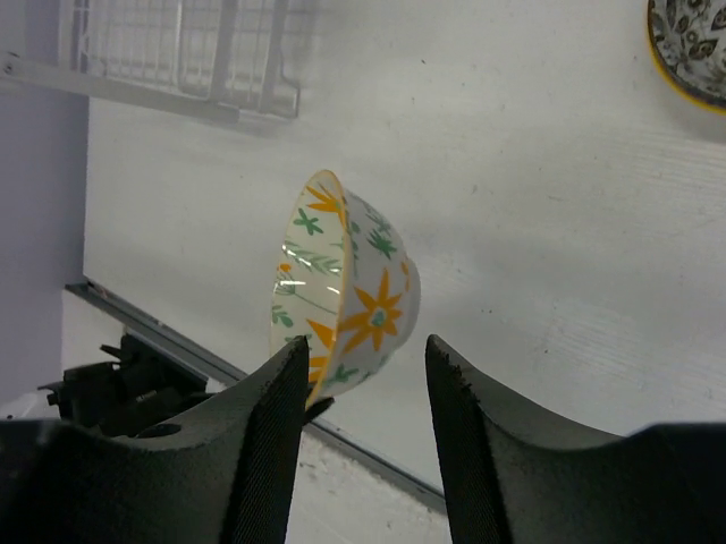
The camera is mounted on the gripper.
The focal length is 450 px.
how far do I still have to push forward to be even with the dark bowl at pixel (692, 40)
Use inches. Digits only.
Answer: 6
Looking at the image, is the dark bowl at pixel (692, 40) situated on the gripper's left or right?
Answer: right
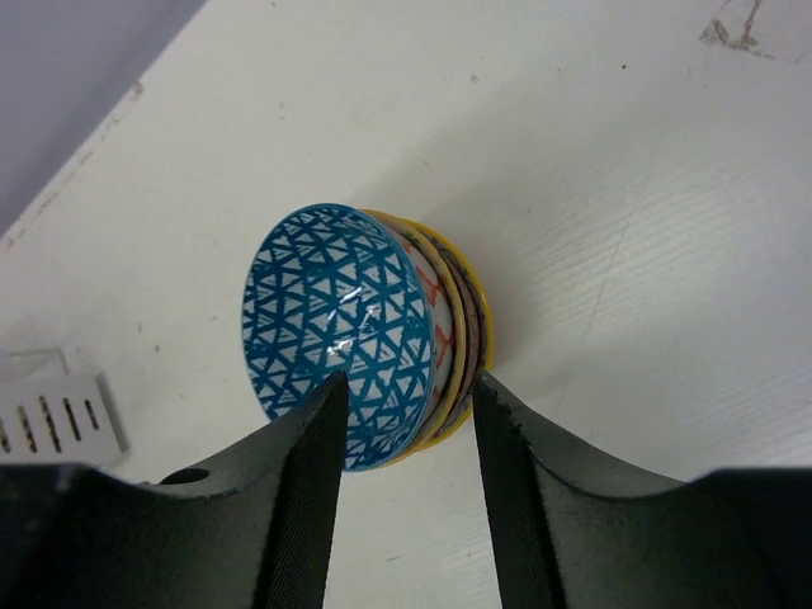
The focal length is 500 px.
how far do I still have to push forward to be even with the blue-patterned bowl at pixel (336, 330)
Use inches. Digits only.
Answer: 3
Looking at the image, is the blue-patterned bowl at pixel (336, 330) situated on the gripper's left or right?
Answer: left
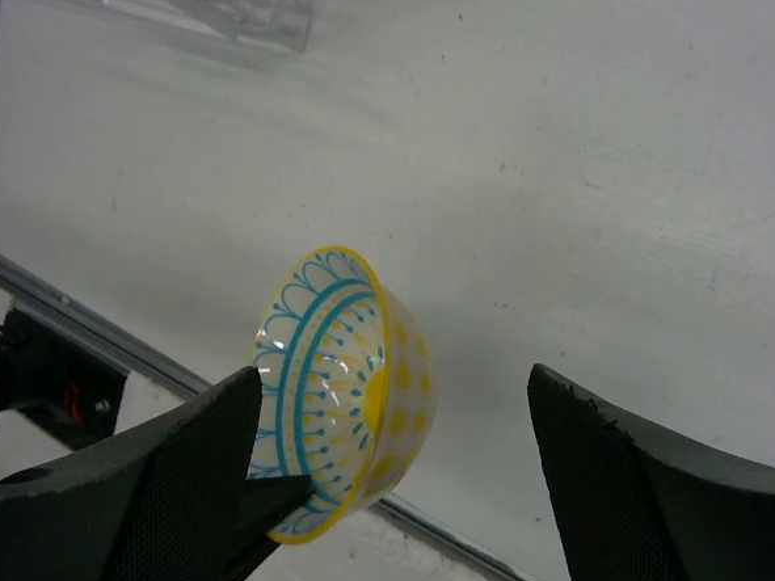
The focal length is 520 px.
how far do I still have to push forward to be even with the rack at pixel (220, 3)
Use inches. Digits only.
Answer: 12
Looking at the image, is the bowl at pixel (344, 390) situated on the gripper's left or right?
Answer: left
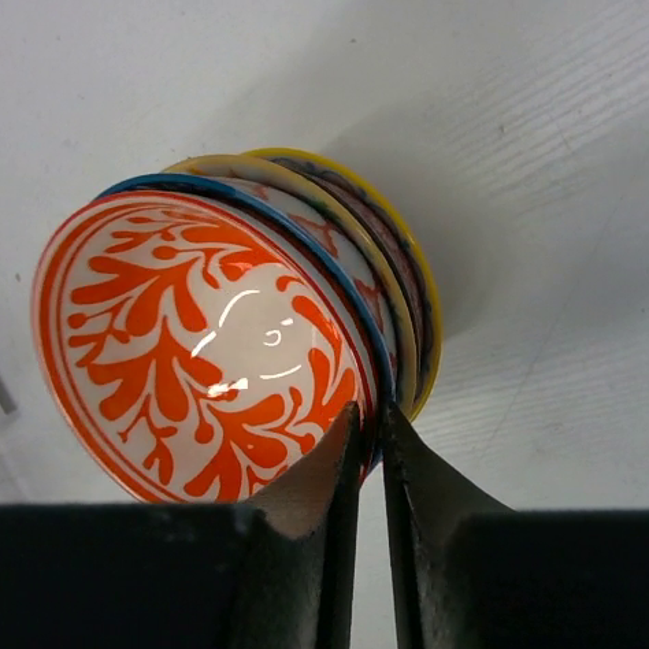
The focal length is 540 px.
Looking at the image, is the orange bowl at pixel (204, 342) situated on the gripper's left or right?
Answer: left
